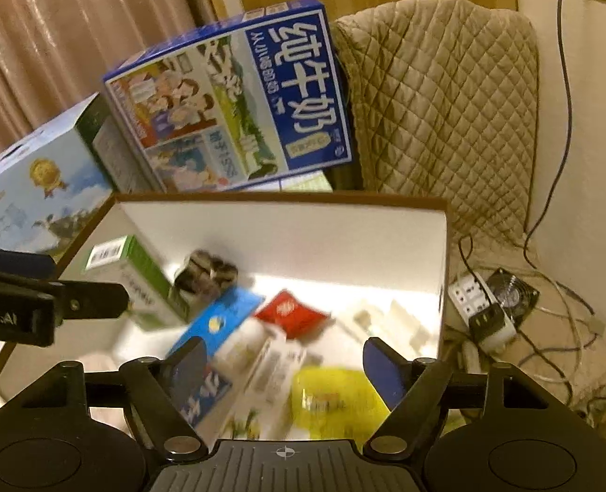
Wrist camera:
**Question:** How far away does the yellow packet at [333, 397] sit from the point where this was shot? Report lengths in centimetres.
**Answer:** The camera is 24.8 centimetres from the yellow packet at [333, 397].

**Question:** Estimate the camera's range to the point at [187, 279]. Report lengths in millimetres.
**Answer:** About 335 millimetres from the camera.

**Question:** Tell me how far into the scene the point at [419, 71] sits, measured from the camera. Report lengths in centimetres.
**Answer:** I'd estimate 46.2 centimetres.

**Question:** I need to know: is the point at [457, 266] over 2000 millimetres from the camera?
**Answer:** no

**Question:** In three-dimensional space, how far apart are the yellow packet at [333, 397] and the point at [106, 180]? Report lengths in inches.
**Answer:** Looks like 14.1 inches.

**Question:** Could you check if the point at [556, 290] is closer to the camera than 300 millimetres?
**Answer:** no

